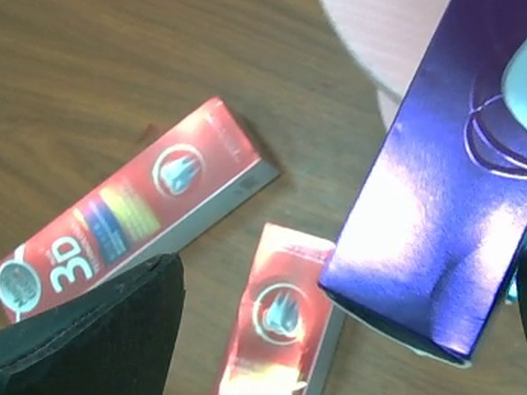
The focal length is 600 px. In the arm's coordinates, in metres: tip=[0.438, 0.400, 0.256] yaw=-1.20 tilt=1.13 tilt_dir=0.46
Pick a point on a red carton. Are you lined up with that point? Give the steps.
Red carton: at (205, 167)
Spot straight below the gripper: (348, 265)
Offset right in the picture ≈ -0.129 m
Offset up in the picture ≈ 0.088 m
Picture right, in the arm's axes = (cos(yaw), sin(yaw)) = (cos(-1.20), sin(-1.20)) = (0.362, -0.932)
Picture up, in the arm's axes = (-sin(yaw), cos(yaw)) = (0.932, 0.362)
Move = offset right × picture right + offset up × picture up = -0.129 × (0.362, -0.932) + 0.088 × (0.932, 0.362) = (0.035, 0.152) m
Target = tip + move = (0.438, 0.400) + (0.035, 0.152) = (0.473, 0.552) m
Length of the move = √(0.035² + 0.152²) = 0.156 m
Lined up (within 0.02 m)? 0.156 ≥ 0.02, so no
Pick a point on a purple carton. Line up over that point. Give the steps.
Purple carton: at (438, 228)
Spot straight below the gripper: (348, 265)
Offset right in the picture ≈ 0.023 m
Offset up in the picture ≈ 0.007 m
Picture right, in the arm's axes = (cos(yaw), sin(yaw)) = (cos(-1.20), sin(-1.20)) = (0.362, -0.932)
Picture up, in the arm's axes = (-sin(yaw), cos(yaw)) = (0.932, 0.362)
Move = offset right × picture right + offset up × picture up = 0.023 × (0.362, -0.932) + 0.007 × (0.932, 0.362) = (0.015, -0.019) m
Target = tip + move = (0.438, 0.400) + (0.015, -0.019) = (0.453, 0.381) m
Length of the move = √(0.015² + (-0.019)²) = 0.024 m
Lined up to begin with (within 0.02 m)? 0.024 ≥ 0.02, so no
